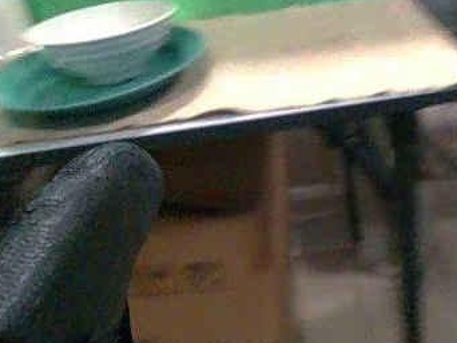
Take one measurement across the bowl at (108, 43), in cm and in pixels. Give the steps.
Real size ≈ 12.2 cm
Endpoints: (43, 57), (168, 31)
Size in the image = √((168 − 43)² + (57 − 31)²) = 128 px
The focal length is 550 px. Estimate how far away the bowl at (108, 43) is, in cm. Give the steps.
Depth = focal length × real size ÷ size in the image = 550 × 12.2 ÷ 128 = 52.4 cm
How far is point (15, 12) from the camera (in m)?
0.679
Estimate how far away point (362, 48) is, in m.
0.563
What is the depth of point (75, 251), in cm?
6.8
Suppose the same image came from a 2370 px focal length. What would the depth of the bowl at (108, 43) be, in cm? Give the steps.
Depth = focal length × real size ÷ size in the image = 2370 × 12.2 ÷ 128 = 225.9 cm
